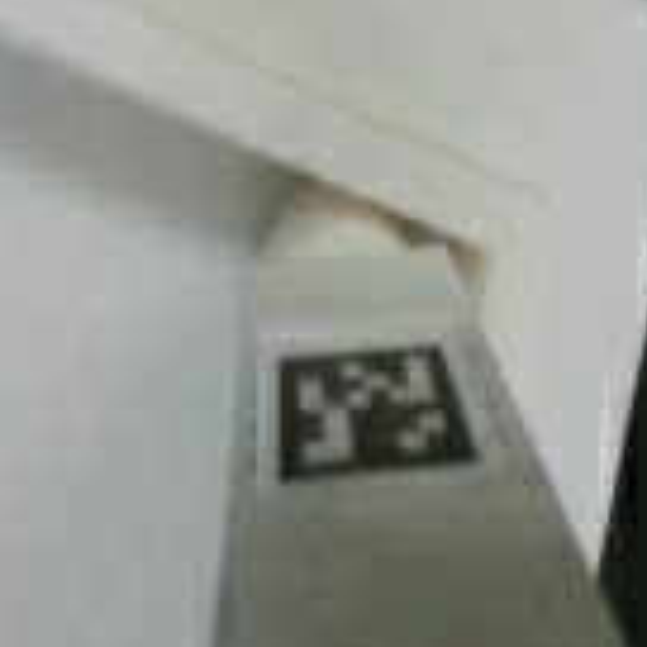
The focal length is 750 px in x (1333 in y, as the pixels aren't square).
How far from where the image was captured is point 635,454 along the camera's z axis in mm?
155

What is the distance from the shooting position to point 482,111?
11.6cm

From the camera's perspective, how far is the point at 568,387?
12.2cm

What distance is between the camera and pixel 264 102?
0.375 feet

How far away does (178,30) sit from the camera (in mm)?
112

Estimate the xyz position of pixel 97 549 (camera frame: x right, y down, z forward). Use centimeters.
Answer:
(-4.6, 2.6, 15.2)

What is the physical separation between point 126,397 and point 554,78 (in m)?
0.086

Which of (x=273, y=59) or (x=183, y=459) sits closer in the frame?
(x=273, y=59)

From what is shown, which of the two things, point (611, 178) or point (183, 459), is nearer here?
point (611, 178)

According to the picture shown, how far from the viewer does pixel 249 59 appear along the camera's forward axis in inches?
4.47

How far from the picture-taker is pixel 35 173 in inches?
5.55

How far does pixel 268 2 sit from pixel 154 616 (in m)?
0.079

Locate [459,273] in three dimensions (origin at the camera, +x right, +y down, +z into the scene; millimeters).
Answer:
(22, -4, 119)

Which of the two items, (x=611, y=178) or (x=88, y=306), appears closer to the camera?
(x=611, y=178)

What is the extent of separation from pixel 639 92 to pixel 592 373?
0.085ft

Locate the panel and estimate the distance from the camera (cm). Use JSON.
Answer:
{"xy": [40, 316], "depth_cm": 14.5}

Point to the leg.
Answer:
[378, 554]

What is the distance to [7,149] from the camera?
0.140 meters

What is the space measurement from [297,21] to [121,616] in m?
0.081
